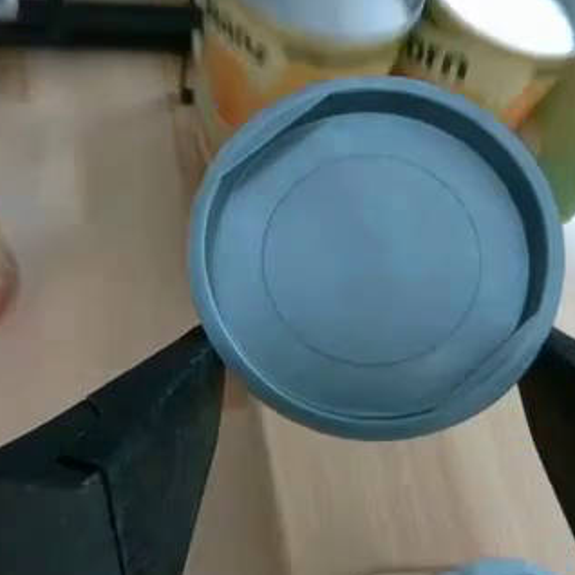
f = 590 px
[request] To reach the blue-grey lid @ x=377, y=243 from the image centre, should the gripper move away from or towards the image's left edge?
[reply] Away from.
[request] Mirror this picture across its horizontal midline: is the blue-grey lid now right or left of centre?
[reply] Right.
